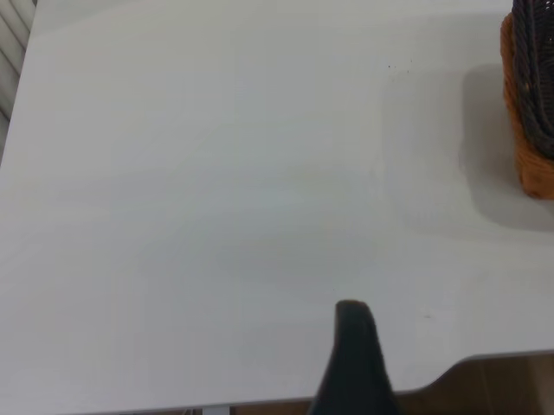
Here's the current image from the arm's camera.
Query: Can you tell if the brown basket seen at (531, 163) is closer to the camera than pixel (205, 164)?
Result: Yes
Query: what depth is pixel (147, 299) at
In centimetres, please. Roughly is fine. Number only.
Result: 49
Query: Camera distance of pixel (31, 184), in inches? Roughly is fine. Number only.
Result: 22
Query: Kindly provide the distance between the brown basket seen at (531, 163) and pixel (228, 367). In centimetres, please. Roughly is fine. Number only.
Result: 31
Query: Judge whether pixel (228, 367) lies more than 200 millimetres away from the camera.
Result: Yes
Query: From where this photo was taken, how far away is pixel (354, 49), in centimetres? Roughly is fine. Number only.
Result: 62
